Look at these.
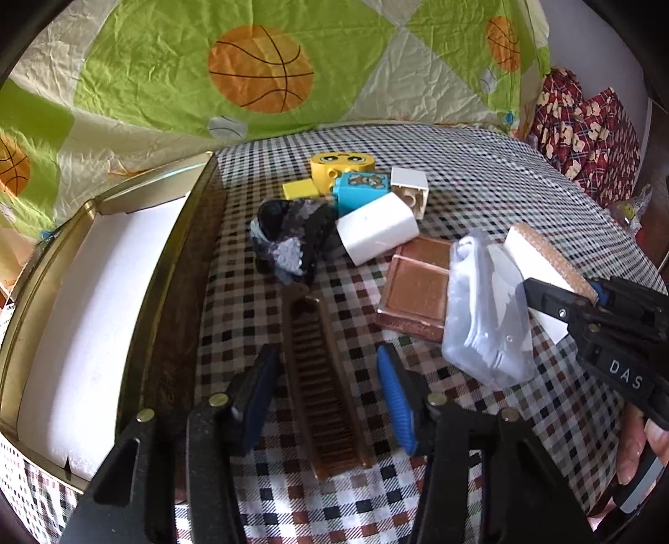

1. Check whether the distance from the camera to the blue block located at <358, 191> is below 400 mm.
Yes.
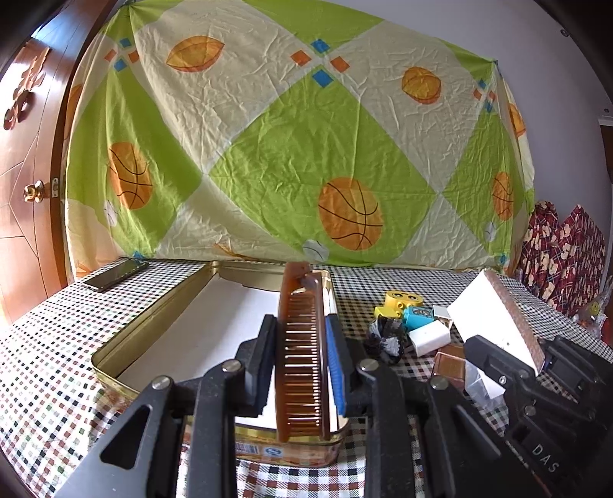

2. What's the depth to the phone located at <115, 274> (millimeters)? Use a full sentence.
The depth of the phone located at <115, 274> is 368 mm.
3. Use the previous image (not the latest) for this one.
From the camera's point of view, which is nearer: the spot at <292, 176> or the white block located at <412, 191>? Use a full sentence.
For the spot at <292, 176> versus the white block located at <412, 191>, closer to the camera is the white block located at <412, 191>.
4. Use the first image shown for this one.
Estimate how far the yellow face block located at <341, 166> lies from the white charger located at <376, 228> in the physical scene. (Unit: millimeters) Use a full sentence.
A string stretched from the white charger located at <376, 228> to the yellow face block located at <341, 166> would measure 99 mm.
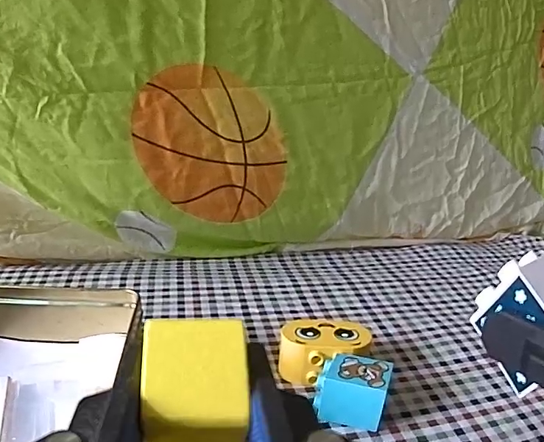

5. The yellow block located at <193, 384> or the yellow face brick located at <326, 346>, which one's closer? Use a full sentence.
In this photo, of the yellow face brick located at <326, 346> and the yellow block located at <193, 384>, the one closer to the camera is the yellow block.
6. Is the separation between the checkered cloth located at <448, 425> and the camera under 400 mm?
Yes.
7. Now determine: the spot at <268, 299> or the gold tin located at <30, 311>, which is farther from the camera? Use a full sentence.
Looking at the spot at <268, 299> and the gold tin located at <30, 311>, the one further back is the spot at <268, 299>.
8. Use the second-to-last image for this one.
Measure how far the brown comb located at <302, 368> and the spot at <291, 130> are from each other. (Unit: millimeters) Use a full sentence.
The Euclidean distance from the brown comb located at <302, 368> to the spot at <291, 130> measures 450 mm.
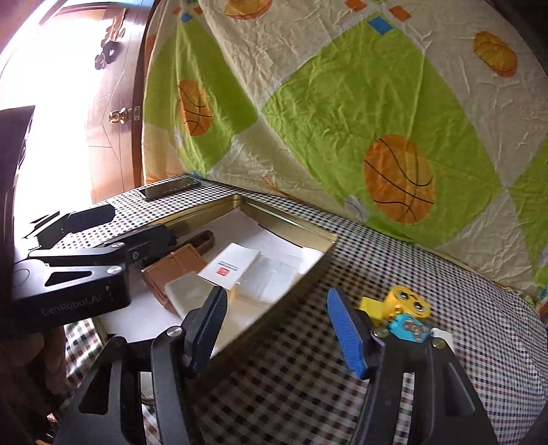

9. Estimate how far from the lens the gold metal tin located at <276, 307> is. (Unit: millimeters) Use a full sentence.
The gold metal tin located at <276, 307> lies at roughly 171 mm from the camera.
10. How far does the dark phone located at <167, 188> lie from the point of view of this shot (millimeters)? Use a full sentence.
Along the camera's viewing axis, the dark phone located at <167, 188> is 462 mm out.
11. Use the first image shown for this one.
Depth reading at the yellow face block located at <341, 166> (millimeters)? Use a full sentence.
The estimated depth of the yellow face block located at <341, 166> from the camera is 213 mm.
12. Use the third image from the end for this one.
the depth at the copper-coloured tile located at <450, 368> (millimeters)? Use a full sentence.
Measured from the camera, the copper-coloured tile located at <450, 368> is 193 mm away.
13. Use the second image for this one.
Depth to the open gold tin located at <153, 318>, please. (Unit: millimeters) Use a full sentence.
From the lens, the open gold tin located at <153, 318> is about 214 mm away.
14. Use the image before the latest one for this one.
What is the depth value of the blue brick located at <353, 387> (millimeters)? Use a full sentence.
The blue brick located at <353, 387> is at a depth of 238 mm.
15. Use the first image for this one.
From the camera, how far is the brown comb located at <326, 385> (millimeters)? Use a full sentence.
The distance between the lens and the brown comb located at <326, 385> is 106 mm.
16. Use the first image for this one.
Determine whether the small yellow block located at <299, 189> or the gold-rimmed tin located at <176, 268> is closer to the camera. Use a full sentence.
From the camera's viewpoint, the closer of the small yellow block located at <299, 189> and the gold-rimmed tin located at <176, 268> is the gold-rimmed tin.
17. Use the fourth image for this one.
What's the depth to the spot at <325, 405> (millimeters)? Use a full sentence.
The distance between the lens and the spot at <325, 405> is 131 mm.
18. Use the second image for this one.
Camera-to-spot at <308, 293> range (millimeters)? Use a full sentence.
The spot at <308, 293> appears at a camera distance of 127 mm.
